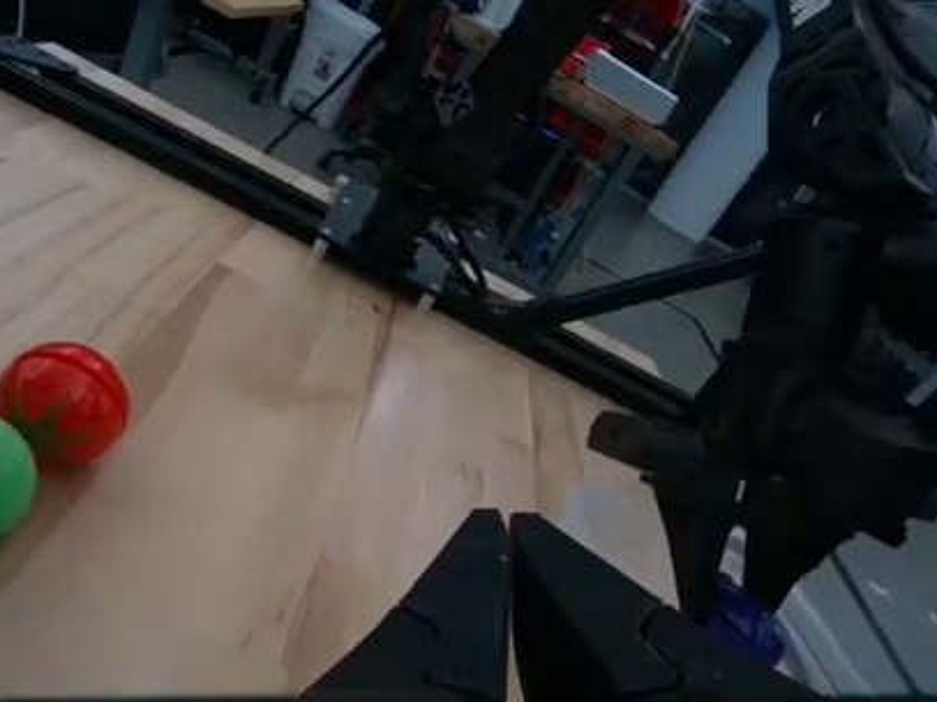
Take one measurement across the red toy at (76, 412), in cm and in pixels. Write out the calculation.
Real size ≈ 5.2 cm
Endpoints: (22, 355), (109, 447)
Size in pixels = sqrt((109 - 22)^2 + (447 - 355)^2) = 127 px
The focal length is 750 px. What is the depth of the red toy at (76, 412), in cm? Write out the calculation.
Depth = focal length * real size / size in pixels = 750 * 5.2 / 127 = 30.7 cm
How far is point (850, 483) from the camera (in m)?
0.332
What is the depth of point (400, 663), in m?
0.063
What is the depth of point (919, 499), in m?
0.323
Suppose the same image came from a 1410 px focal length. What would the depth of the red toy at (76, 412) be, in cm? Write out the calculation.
Depth = focal length * real size / size in pixels = 1410 * 5.2 / 127 = 57.7 cm
